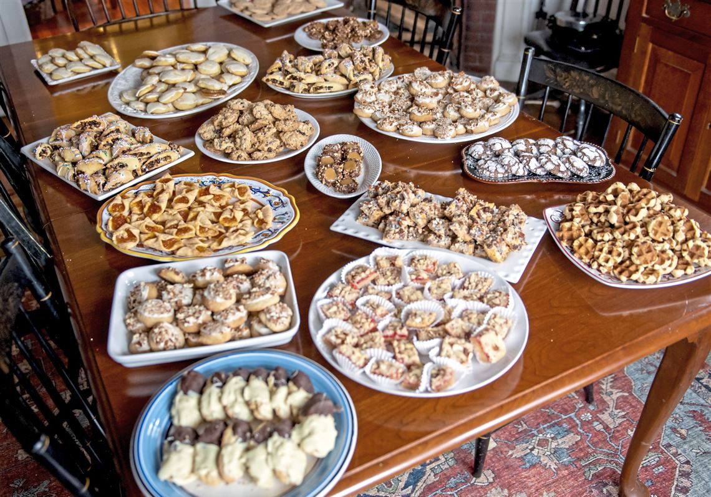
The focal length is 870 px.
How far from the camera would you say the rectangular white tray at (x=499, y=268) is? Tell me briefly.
Maybe 1.41 m.
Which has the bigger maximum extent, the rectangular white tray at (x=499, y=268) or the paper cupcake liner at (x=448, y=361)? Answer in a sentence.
The rectangular white tray comes out bigger.
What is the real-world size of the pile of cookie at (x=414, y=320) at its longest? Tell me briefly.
close to 0.28 m
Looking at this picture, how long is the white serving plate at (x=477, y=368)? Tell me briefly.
0.31 m, roughly.
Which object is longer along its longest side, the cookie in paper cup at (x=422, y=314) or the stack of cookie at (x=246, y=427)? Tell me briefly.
In real life, the stack of cookie.
